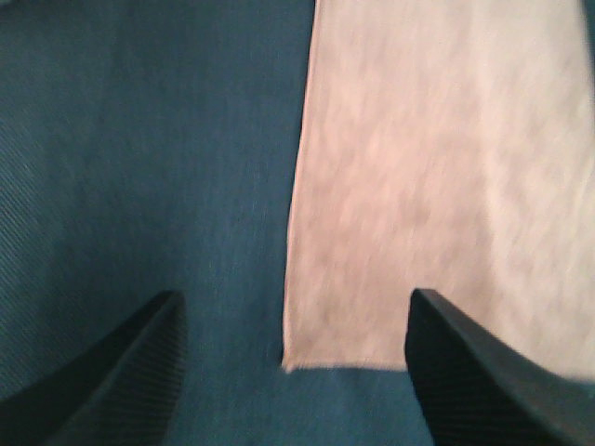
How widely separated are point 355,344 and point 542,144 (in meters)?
0.27

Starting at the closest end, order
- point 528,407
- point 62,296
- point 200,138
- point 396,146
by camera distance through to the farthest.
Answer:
1. point 528,407
2. point 62,296
3. point 200,138
4. point 396,146

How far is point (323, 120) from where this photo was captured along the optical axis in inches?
12.63

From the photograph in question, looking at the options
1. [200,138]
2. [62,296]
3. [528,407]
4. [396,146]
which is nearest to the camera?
[528,407]

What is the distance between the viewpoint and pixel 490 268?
1.163 ft

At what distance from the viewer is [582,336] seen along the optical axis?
38.3cm

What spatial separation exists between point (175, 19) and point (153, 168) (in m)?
0.10

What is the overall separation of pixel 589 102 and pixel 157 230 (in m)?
0.46

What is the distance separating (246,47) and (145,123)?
91 mm

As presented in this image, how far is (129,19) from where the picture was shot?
0.28 metres

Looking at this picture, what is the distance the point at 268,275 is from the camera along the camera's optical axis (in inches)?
10.77

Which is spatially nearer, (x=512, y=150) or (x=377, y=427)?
(x=377, y=427)

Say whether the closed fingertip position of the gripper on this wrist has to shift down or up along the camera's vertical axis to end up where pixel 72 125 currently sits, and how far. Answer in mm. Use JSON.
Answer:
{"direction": "up", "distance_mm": 73}

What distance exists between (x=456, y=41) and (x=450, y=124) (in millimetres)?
86

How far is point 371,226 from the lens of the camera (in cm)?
31.6

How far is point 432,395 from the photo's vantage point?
10.4cm

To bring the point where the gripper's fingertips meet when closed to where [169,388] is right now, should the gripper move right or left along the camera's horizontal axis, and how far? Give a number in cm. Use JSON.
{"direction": "left", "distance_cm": 2.9}

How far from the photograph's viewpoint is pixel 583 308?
15.45 inches

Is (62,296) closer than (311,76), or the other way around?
(62,296)

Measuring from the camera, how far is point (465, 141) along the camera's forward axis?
0.38 m

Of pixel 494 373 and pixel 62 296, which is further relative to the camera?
pixel 62 296

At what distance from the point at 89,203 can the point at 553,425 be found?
0.23 meters

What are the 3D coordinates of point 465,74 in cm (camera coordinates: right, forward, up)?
(14.7, 40.1, 11.1)

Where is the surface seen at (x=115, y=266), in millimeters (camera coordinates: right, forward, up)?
(-93, 238, -33)

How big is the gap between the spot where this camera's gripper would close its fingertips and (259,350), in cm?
15.0

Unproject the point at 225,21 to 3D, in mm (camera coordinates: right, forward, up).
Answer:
(-47, 307, 120)

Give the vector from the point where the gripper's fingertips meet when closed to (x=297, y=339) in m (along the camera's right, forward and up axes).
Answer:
(0.001, 0.150, -0.049)
